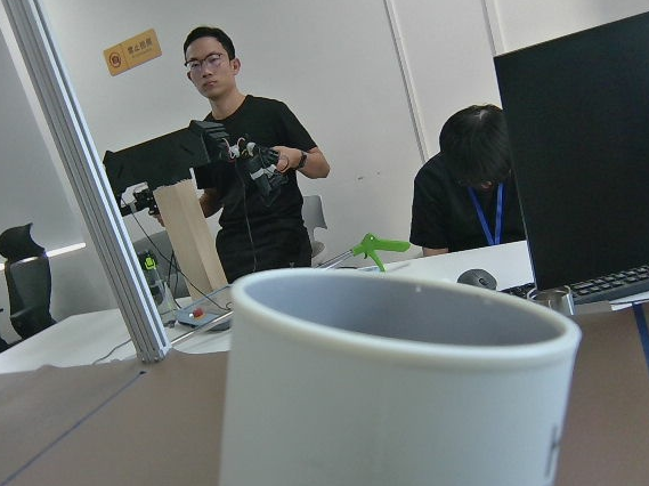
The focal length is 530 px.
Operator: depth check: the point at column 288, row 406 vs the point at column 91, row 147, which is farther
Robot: The point at column 91, row 147
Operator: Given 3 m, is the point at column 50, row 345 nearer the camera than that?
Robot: Yes
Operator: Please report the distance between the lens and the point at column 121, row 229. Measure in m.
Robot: About 0.930 m
